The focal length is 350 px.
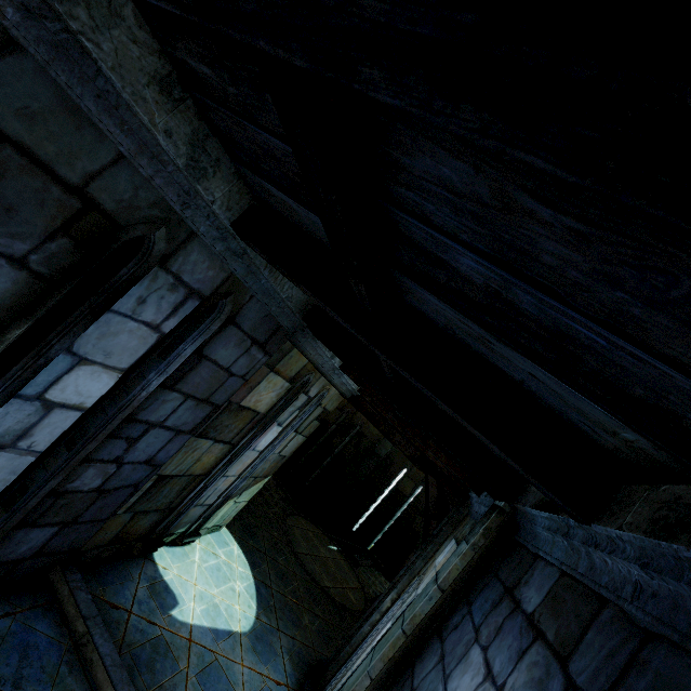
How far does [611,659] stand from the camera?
1.13 m

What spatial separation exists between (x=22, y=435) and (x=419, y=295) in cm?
320

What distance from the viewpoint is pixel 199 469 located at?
5077 mm

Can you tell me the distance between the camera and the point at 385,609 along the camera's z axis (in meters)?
5.79

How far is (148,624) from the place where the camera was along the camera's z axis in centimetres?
442

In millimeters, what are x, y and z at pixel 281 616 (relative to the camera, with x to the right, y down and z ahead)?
(-1216, 5166, 6602)

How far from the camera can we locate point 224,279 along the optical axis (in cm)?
318

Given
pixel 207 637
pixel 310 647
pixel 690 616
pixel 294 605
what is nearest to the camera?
pixel 690 616

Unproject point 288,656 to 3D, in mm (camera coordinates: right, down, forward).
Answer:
(-972, 5274, 5875)

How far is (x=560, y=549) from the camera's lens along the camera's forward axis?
1.94 metres

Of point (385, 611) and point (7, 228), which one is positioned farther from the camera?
point (385, 611)

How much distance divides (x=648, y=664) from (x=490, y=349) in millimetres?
1129

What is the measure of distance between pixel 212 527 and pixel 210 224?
6350 millimetres

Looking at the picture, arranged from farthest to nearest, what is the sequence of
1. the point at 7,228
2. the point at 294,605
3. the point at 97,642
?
the point at 294,605, the point at 97,642, the point at 7,228

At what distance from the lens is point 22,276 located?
207 cm

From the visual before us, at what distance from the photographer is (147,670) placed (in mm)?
3968

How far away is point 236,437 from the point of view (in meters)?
5.27

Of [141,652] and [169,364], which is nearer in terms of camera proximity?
[169,364]

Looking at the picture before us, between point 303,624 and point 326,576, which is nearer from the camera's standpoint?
point 303,624

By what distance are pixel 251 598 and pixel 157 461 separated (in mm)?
3965

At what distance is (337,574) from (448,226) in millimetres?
11475

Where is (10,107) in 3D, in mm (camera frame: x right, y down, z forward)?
(-1578, -1121, 1629)

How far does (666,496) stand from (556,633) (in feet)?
2.57
